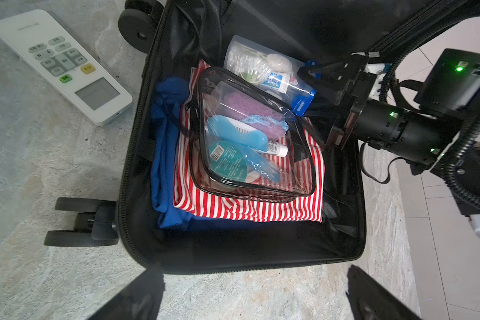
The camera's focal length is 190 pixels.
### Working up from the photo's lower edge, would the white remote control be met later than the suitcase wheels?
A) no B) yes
B) yes

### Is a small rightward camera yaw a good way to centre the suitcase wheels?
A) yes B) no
B) no

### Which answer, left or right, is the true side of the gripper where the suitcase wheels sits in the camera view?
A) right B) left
B) left

